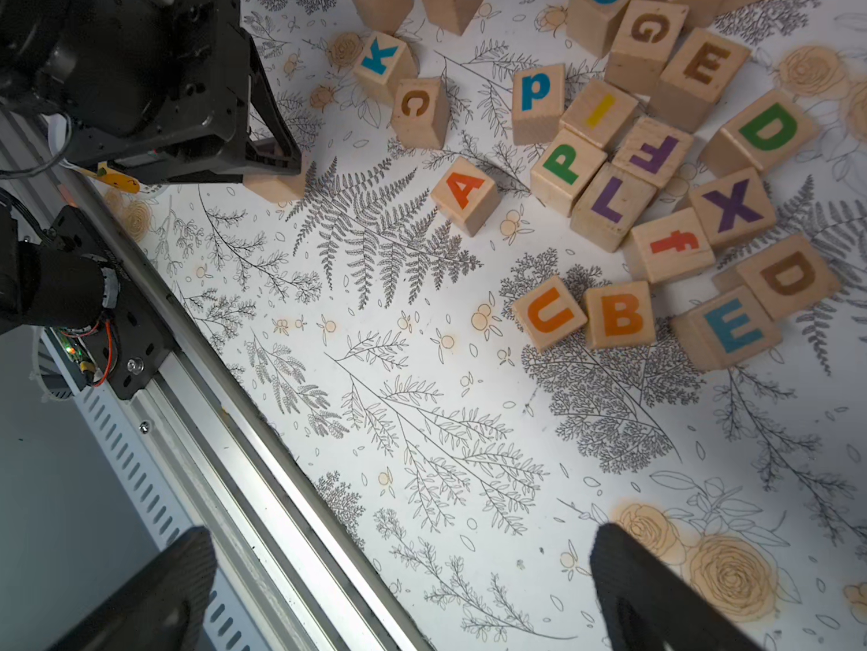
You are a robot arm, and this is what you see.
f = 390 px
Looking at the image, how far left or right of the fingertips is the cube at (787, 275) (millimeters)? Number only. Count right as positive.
+179

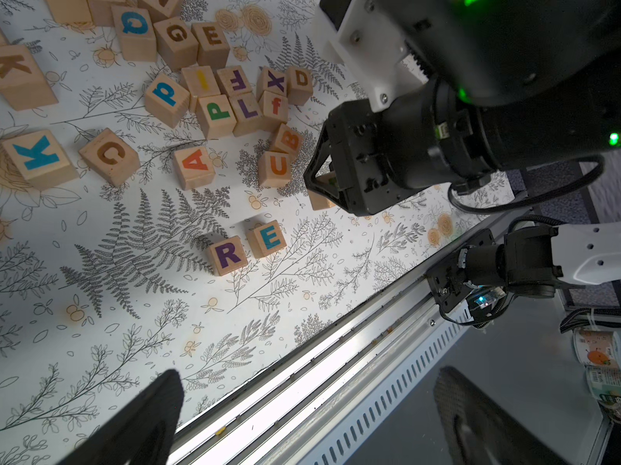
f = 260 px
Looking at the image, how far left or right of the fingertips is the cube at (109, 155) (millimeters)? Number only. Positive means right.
-163

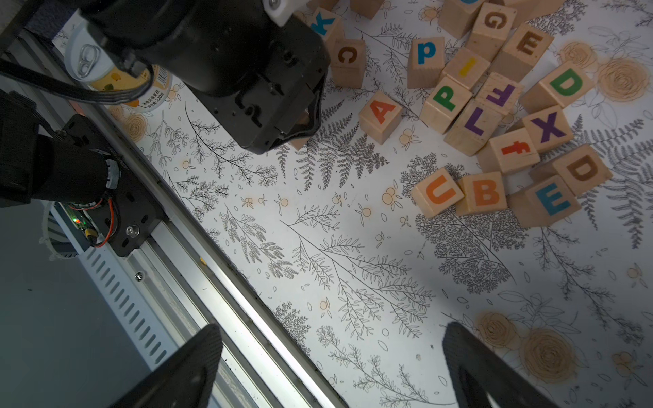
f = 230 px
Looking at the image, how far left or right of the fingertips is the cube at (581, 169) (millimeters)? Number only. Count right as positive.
+194

